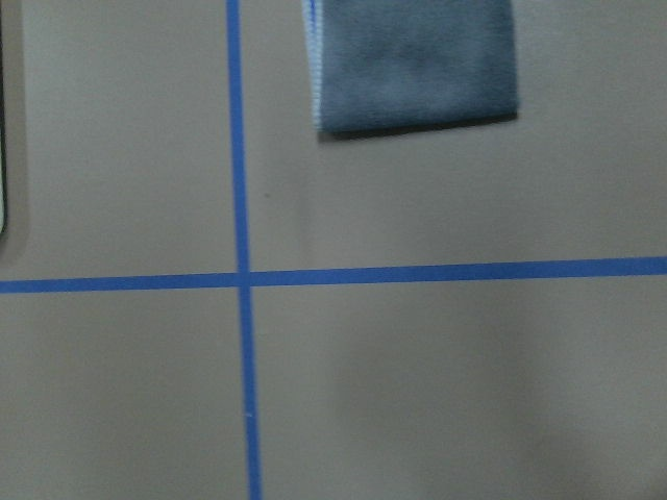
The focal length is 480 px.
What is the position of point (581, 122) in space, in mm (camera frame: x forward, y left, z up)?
(277, -142, 73)

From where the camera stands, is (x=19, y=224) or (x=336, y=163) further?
(x=19, y=224)

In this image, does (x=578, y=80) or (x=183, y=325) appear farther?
(x=183, y=325)

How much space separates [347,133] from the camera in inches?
12.38

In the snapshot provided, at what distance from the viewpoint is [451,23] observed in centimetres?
28.8

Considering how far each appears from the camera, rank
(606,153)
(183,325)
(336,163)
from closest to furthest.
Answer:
1. (606,153)
2. (336,163)
3. (183,325)

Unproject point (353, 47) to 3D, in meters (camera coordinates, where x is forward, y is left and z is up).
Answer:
(0.303, -0.012, 0.126)

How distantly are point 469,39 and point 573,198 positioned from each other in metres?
0.112

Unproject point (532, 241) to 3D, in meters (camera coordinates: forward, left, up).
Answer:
(0.284, -0.116, 0.004)

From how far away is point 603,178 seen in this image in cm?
27.4

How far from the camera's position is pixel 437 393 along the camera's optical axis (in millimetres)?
299

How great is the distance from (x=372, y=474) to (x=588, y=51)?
0.288 meters

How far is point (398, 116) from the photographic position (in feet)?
0.979

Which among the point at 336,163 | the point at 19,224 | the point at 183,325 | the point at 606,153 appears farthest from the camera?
the point at 19,224

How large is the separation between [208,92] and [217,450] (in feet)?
0.830

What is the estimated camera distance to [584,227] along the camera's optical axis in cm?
27.7

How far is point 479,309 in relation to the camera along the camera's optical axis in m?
0.292

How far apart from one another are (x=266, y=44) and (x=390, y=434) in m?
0.272

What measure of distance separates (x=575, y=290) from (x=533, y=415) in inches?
3.06

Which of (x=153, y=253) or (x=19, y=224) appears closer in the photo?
(x=153, y=253)

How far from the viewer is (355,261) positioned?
31.3cm

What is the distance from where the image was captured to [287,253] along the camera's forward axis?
0.325m

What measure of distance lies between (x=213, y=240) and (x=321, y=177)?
0.294 feet
